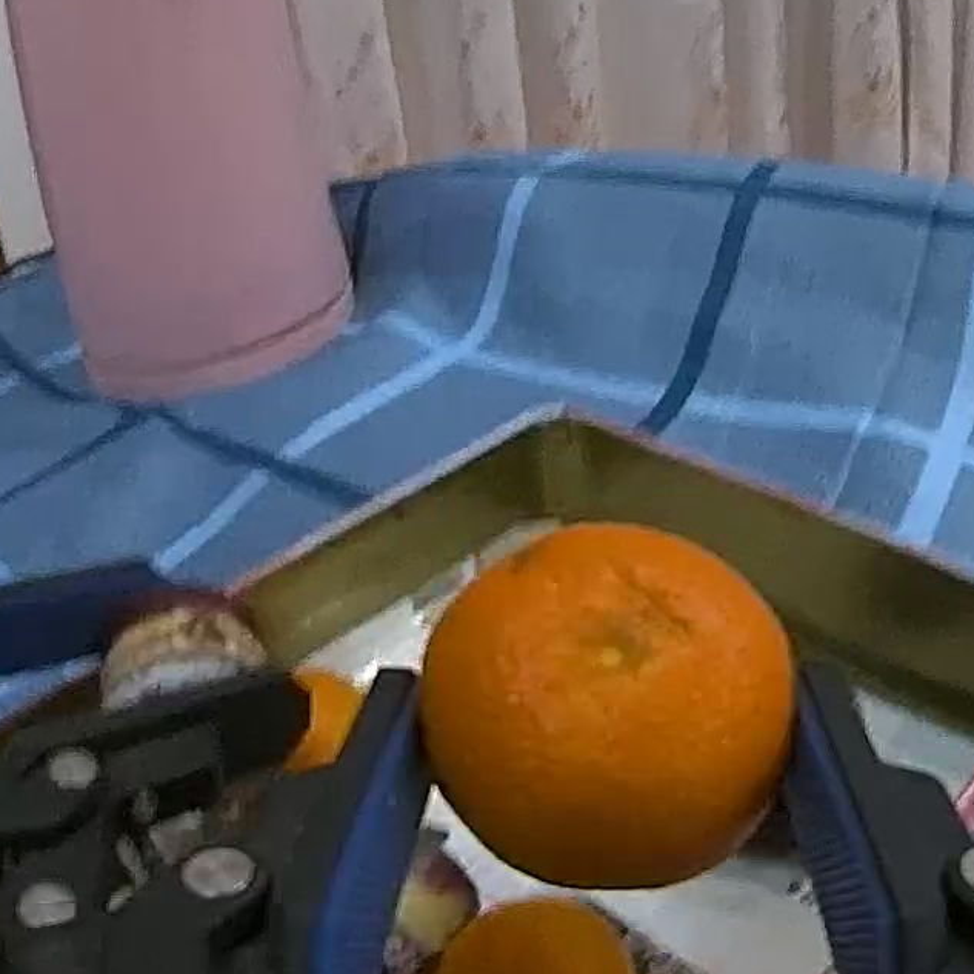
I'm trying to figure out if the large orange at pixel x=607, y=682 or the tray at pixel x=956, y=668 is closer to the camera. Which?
The large orange.
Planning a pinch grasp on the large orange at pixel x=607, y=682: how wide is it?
1.7in.
